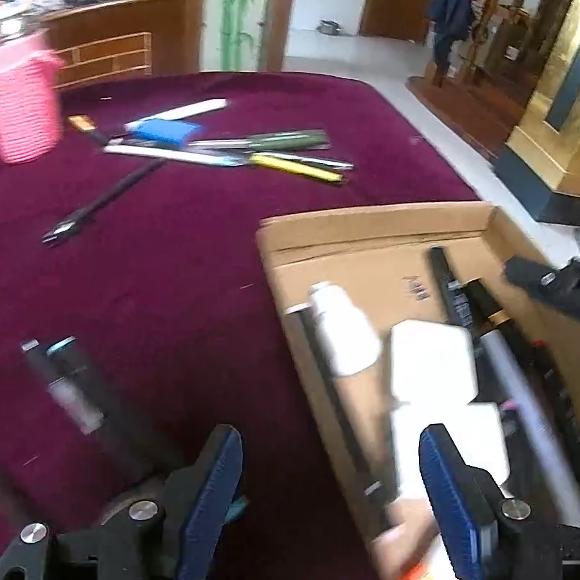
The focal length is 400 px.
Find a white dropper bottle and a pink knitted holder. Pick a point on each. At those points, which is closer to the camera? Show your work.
White dropper bottle: at (343, 328), depth: about 22.5 cm
Pink knitted holder: at (20, 102), depth: about 26.0 cm
Compare the depths: 22.5 < 26.0
Closer to the camera: white dropper bottle
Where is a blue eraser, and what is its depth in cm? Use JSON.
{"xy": [166, 131], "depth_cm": 35.2}
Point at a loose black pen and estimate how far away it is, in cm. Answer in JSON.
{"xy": [89, 211], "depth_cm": 27.9}
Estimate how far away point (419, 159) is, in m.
0.419
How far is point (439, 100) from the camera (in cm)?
251.7
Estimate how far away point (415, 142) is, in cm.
44.6
